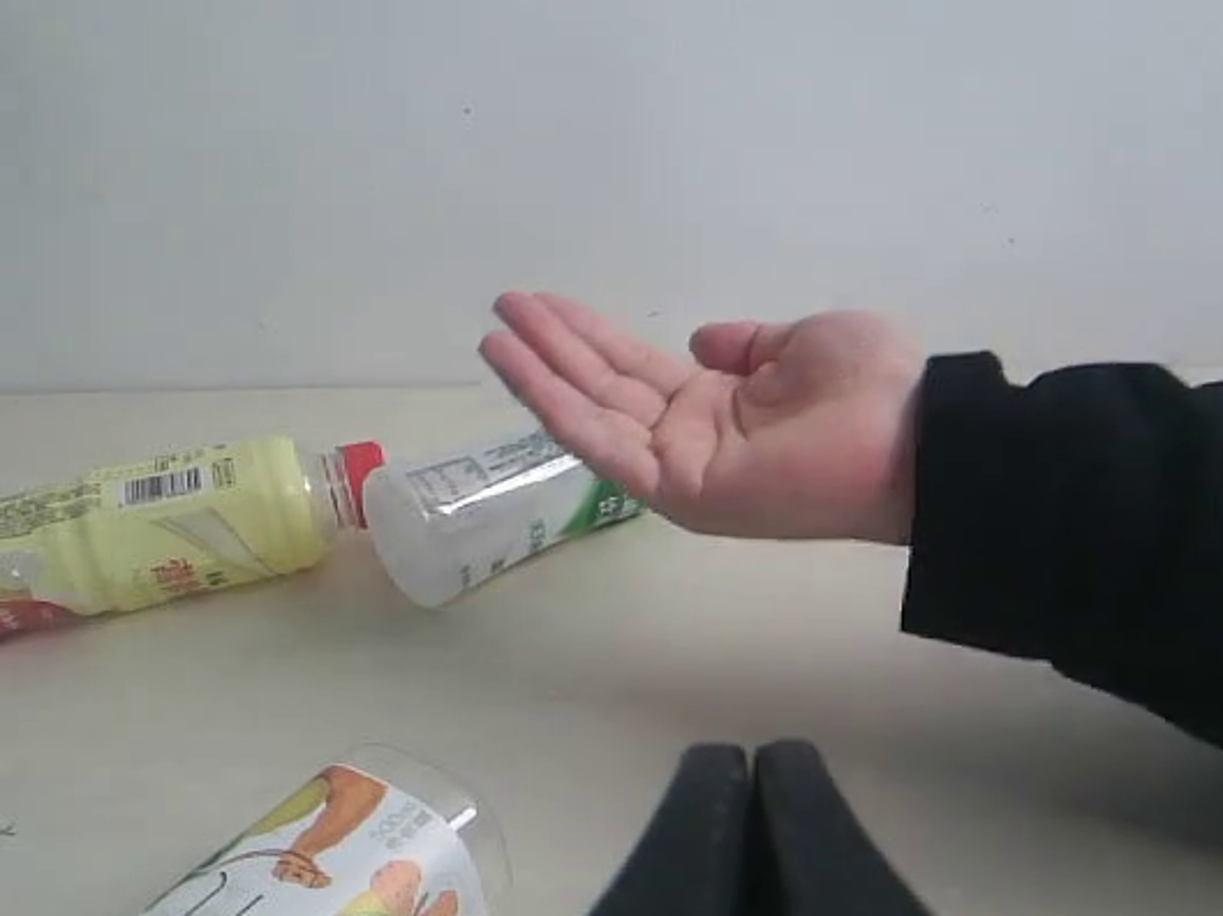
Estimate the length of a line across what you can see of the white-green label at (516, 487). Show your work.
Physical size ≈ 5.1 cm
Endpoints: (497, 443), (543, 547)
Apparent size = √((543 − 497)² + (547 − 443)²) = 114 px
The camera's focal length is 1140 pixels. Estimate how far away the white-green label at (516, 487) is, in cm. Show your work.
Depth = focal length × physical size ÷ apparent size = 1140 × 5.1 ÷ 114 = 51.0 cm
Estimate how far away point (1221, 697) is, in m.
0.29
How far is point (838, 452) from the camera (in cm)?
31.9
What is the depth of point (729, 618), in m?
0.49
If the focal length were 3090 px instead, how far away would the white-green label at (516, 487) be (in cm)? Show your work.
Depth = focal length × physical size ÷ apparent size = 3090 × 5.1 ÷ 114 = 138.2 cm
